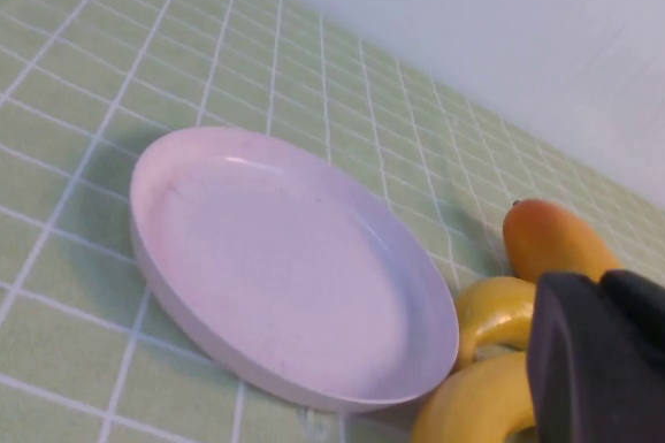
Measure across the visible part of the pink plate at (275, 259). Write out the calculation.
Physical size ~ 17.9 cm
Edges: (144, 152), (429, 390)
Apparent size = sqrt((429 - 144)**2 + (390 - 152)**2) = 371 px
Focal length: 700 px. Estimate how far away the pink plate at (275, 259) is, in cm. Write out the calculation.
Distance = focal length * physical size / apparent size = 700 * 17.9 / 371 = 33.8 cm
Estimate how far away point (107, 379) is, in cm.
25.7
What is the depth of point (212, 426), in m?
0.266
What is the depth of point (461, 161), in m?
0.638
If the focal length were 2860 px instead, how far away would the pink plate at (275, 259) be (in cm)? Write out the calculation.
Distance = focal length * physical size / apparent size = 2860 * 17.9 / 371 = 138.0 cm
